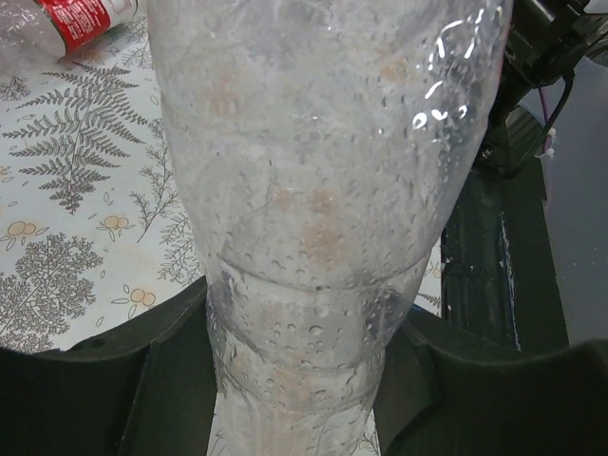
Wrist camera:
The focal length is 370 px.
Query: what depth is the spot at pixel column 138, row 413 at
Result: The camera is 6.9 cm from the spot at pixel column 138, row 413.
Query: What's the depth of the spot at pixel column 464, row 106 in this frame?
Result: That's 6.1 cm.
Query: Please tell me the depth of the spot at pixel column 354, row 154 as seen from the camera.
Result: It's 5.4 cm away.
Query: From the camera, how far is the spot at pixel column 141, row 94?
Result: About 33.5 cm.
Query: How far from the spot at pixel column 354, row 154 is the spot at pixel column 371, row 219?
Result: I'd say 1.1 cm.
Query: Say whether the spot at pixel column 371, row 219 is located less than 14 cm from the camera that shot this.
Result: Yes
